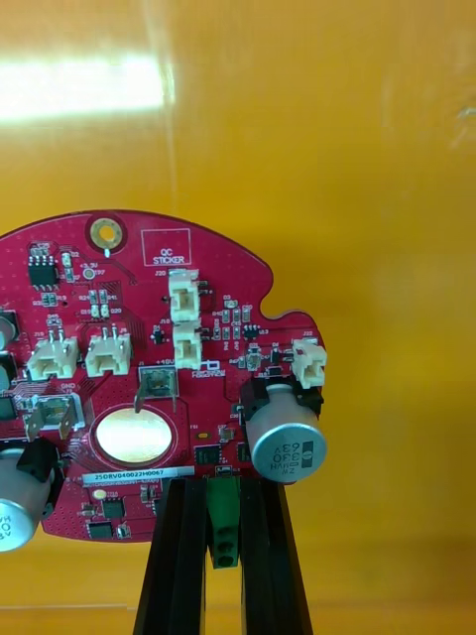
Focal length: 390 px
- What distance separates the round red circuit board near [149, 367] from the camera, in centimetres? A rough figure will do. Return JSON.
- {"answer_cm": 9}
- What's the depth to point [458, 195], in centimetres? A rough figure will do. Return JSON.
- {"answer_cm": 12}
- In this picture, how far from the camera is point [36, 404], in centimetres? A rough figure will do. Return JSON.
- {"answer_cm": 9}
